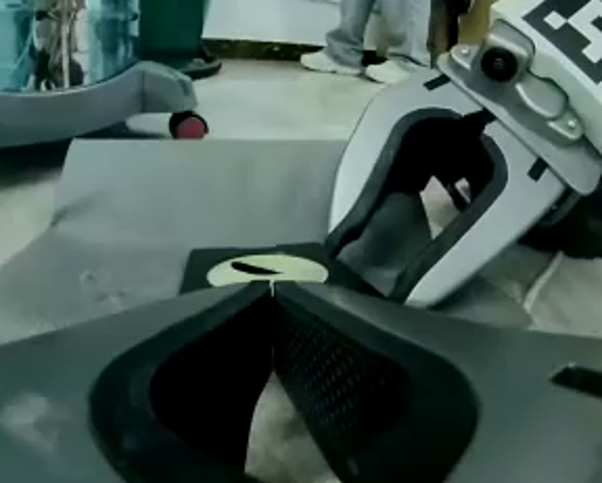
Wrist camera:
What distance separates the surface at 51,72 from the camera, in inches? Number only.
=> 8.0
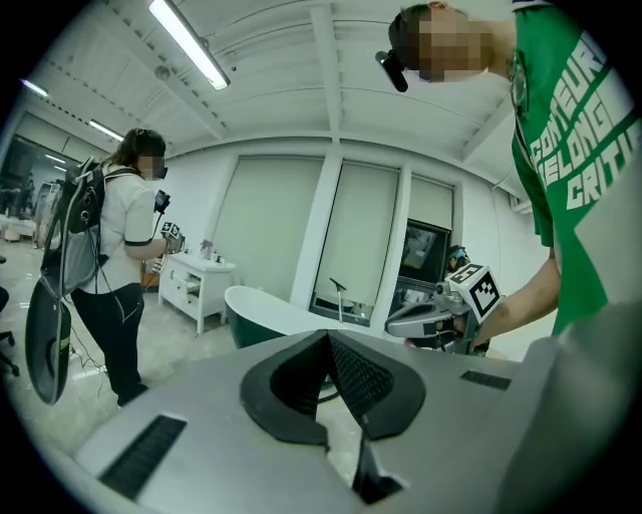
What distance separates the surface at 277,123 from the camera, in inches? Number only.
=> 69.7
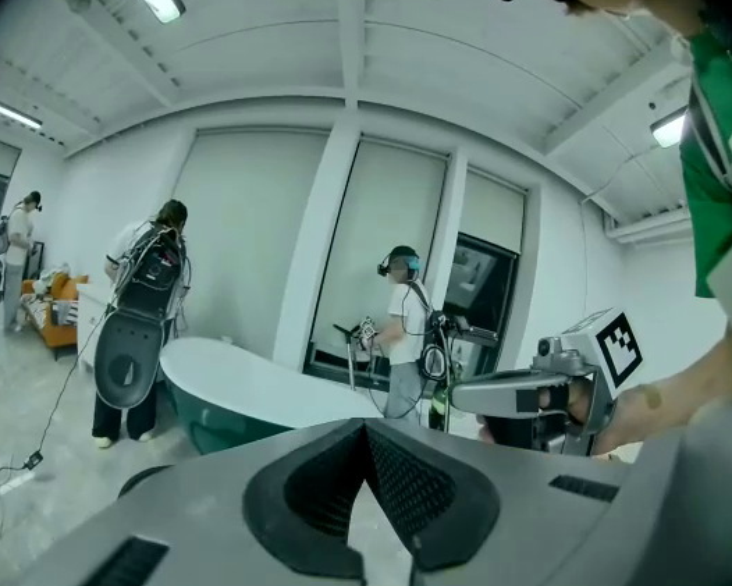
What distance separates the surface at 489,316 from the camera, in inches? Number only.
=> 68.9
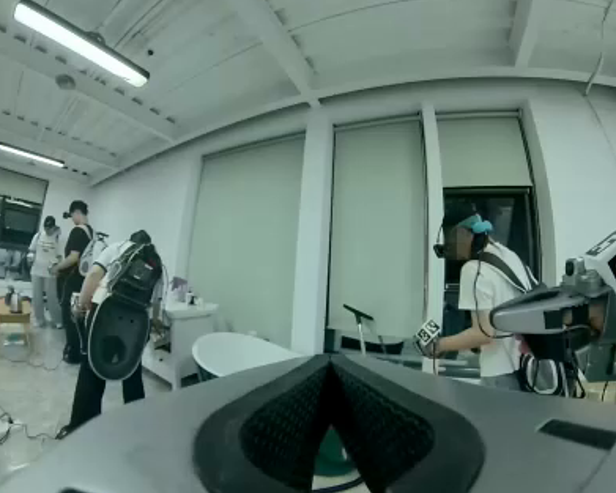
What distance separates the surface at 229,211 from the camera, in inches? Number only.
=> 102.9
